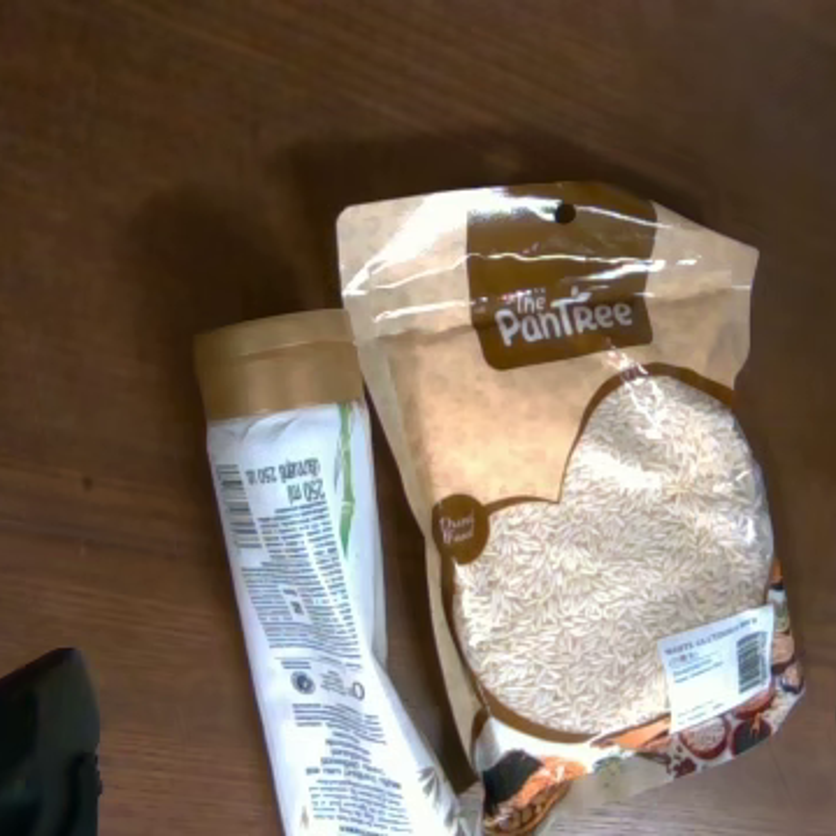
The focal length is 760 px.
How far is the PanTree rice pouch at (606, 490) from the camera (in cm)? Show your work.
Actual size: about 22.3 cm
Edges: (526, 186), (681, 774)
Size in pixels = sqrt((681 - 526)^2 + (774 - 186)^2) = 608 px
Depth = focal length * actual size / size in pixels = 760 * 22.3 / 608 = 27.9 cm
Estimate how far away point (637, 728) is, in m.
0.272
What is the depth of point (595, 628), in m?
0.271
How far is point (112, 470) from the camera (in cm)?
24.1
